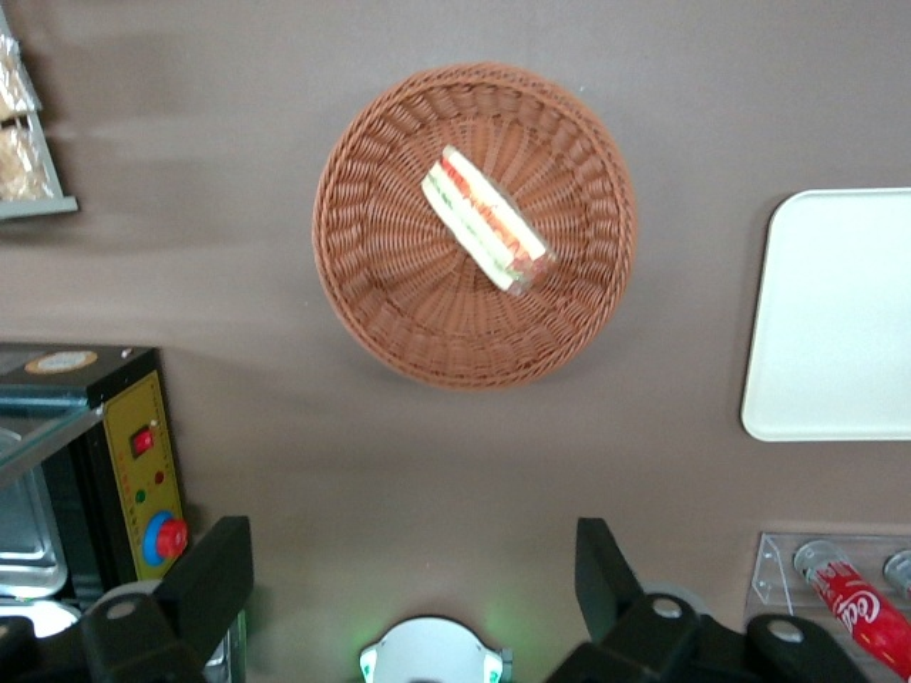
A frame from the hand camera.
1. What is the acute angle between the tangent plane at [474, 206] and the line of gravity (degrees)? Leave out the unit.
45
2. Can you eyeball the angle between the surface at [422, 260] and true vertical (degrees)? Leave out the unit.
88
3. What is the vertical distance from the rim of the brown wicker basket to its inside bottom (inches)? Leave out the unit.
2
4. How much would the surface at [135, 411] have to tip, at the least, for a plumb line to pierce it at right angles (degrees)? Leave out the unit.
86
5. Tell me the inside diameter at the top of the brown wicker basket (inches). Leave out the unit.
11
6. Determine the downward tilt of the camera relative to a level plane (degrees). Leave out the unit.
72
